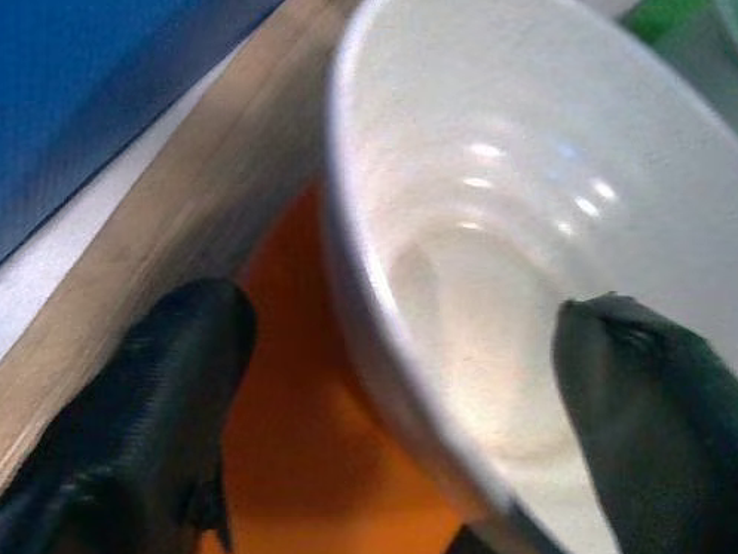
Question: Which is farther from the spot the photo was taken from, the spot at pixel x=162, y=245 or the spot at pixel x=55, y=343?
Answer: the spot at pixel x=162, y=245

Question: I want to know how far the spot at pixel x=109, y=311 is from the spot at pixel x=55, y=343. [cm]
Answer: 1.4 cm

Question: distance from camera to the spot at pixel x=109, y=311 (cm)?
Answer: 13.9 cm

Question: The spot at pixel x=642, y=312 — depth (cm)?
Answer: 8.9 cm

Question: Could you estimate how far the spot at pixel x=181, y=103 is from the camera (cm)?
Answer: 17.7 cm

